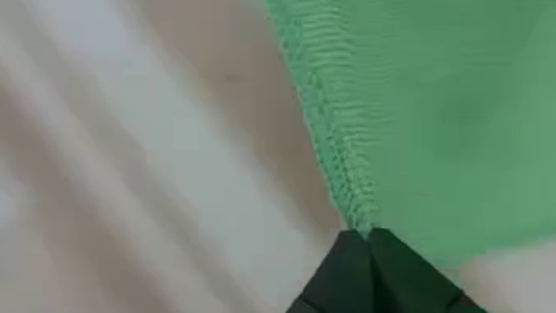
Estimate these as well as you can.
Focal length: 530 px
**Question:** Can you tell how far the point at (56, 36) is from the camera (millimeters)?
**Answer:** 227 mm

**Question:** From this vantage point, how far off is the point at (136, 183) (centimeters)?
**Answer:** 21.8 cm

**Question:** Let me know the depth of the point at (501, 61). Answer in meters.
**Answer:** 0.181 m

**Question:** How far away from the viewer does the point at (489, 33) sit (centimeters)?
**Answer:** 18.2 cm

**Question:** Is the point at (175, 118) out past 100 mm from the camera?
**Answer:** yes

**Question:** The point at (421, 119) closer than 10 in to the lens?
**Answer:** yes

